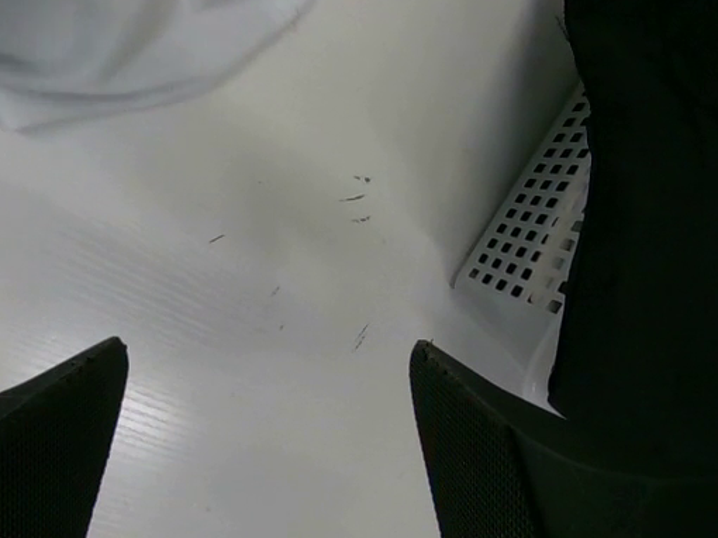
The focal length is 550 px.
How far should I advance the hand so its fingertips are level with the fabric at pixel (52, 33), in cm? 12.5
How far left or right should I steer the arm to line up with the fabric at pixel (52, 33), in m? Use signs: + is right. -0.085
